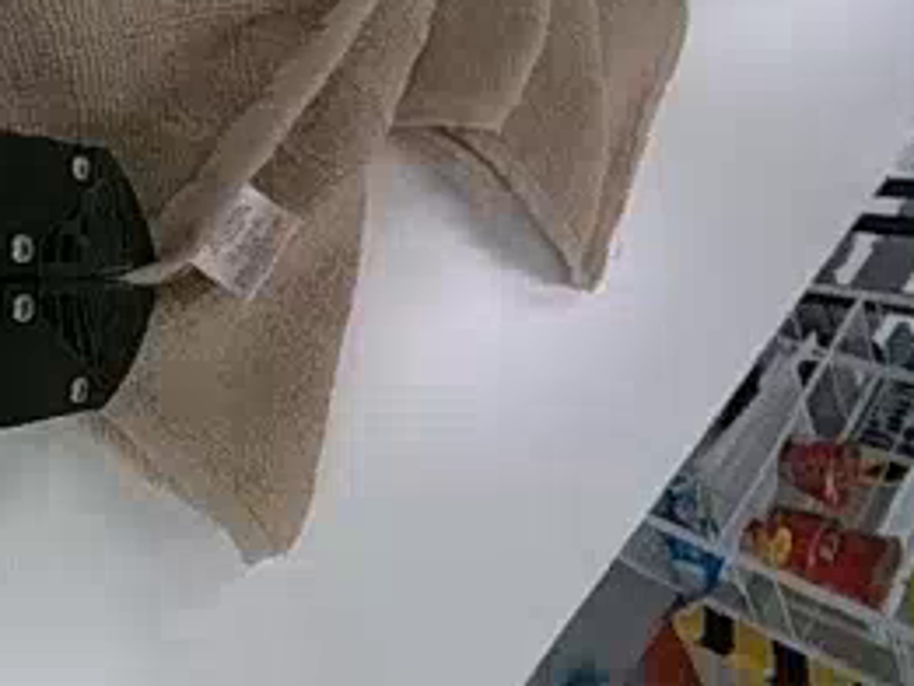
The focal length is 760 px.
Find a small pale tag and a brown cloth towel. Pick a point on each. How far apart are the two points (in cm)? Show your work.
Small pale tag: pixel (253, 232), depth ~ 21.5 cm
Brown cloth towel: pixel (225, 15), depth ~ 22.9 cm
Difference across the image ~ 6.7 cm
Depth difference = 22.9 - 21.5 = 1.4 cm
Straight-line distance = sqrt(difference across the image**2 + depth difference**2) = sqrt(6.7**2 + 1.4**2) = 6.8 cm
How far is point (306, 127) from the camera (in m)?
0.24
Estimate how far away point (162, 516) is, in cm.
24.5
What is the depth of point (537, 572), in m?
0.37
